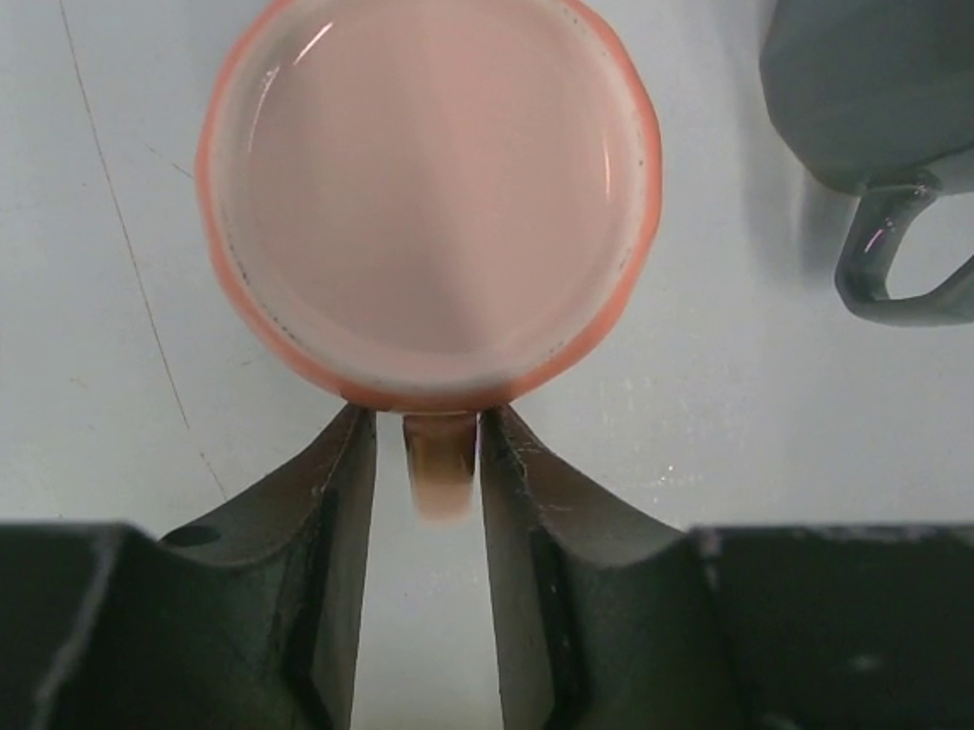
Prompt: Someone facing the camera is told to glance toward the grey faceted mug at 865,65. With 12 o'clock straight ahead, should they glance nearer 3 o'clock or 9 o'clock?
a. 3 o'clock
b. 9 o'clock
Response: b

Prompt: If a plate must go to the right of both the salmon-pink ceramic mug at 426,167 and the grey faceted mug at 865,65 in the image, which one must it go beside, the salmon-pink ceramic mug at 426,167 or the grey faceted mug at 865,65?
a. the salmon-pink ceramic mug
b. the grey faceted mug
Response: b

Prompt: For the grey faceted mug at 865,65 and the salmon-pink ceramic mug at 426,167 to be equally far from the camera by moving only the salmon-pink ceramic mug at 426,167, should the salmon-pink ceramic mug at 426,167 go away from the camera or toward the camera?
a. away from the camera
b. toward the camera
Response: a

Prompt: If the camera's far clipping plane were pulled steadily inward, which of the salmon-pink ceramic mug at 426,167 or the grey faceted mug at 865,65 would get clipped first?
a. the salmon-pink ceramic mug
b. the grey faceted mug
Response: b

